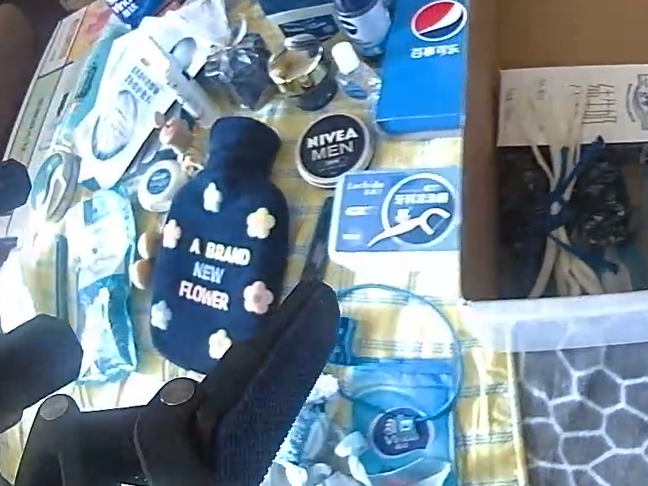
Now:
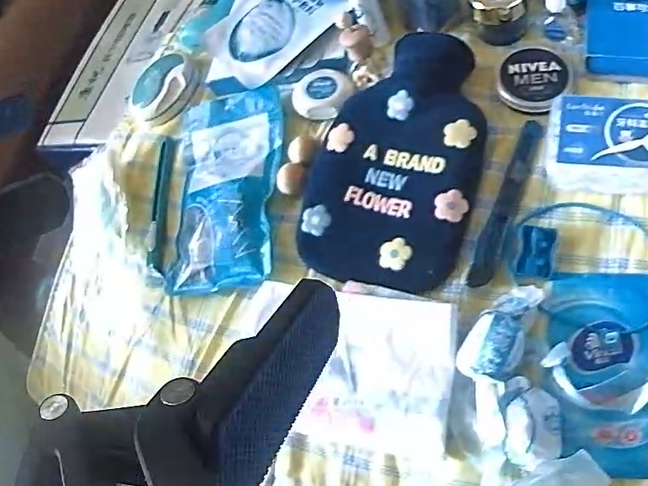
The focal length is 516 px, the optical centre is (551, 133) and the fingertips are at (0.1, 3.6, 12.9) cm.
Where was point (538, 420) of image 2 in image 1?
out of view
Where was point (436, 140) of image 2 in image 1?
[242, 231]
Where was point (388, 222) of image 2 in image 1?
[213, 314]
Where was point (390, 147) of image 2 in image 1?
[209, 240]
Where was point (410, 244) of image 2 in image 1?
[229, 335]
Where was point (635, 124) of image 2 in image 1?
[414, 200]
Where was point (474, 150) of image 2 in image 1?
[275, 238]
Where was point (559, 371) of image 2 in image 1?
[353, 460]
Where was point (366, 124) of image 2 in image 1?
[189, 218]
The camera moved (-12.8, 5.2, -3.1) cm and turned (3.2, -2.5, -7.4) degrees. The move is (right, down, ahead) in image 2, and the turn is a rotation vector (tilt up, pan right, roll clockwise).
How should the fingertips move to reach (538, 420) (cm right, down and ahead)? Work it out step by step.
Same point in image 1: out of view, so can't triangulate
Estimated depth ≈ 23.4 cm
Right of the camera ≈ -0.6 cm
Down from the camera ≈ 14.6 cm
Offset = (right, down, depth) − fingertips = (-0.6, 14.6, 23.4) − (0.1, 3.6, 12.9) = (-0.7, 11.0, 10.5) cm
Between the fingers? no
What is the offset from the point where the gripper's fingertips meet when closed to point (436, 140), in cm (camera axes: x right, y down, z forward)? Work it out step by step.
Same point in image 1: (242, 231)
Lens distortion: too large to triangulate
Estimated depth ≈ 33.5 cm
Right of the camera = (x − centre x) × depth / focal length = (436 − 551) × 33.5 / 516 = -7.5 cm
Down from the camera = (y − centre y) × depth / focal length = (140 − 133) × 33.5 / 516 = 0.5 cm
Offset = (right, down, depth) − fingertips = (-7.5, 0.5, 33.5) − (0.1, 3.6, 12.9) = (-7.6, -3.1, 20.6) cm
Between the fingers? no
